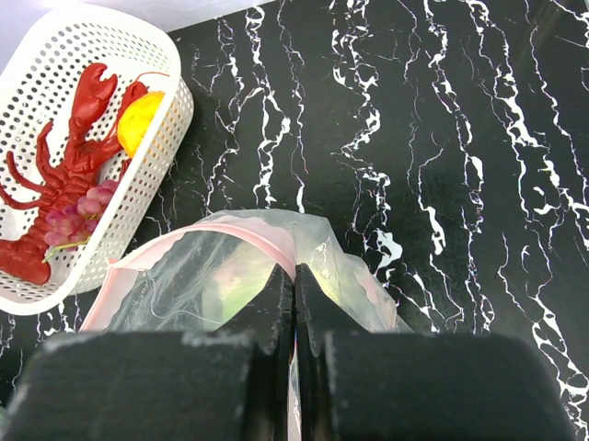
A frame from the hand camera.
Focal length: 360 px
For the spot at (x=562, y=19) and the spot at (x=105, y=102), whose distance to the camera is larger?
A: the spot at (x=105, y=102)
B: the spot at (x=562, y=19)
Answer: A: the spot at (x=105, y=102)
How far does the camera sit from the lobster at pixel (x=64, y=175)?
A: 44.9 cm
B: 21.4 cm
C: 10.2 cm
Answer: A: 44.9 cm
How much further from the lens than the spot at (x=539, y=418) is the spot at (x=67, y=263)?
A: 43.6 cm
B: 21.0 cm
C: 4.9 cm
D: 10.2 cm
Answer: A: 43.6 cm
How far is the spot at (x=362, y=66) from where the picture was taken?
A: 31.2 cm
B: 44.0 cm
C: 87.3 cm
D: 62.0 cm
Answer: B: 44.0 cm
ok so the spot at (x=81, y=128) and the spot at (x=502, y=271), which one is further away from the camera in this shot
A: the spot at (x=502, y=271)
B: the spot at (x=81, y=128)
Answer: B: the spot at (x=81, y=128)
